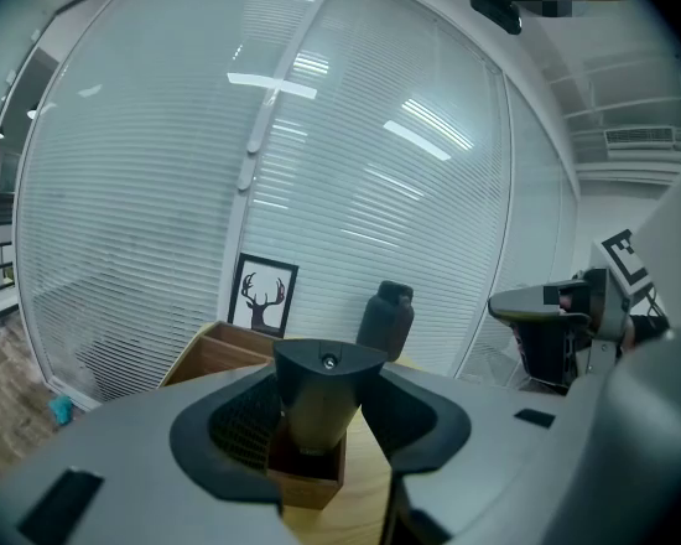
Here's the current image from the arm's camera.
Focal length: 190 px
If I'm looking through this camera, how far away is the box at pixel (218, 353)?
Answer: roughly 19.4 centimeters
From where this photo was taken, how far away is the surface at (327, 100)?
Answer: roughly 43.0 centimeters
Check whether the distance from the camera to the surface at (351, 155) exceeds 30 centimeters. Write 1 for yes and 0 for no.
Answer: 1
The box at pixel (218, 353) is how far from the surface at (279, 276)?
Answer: roughly 27.6 centimeters
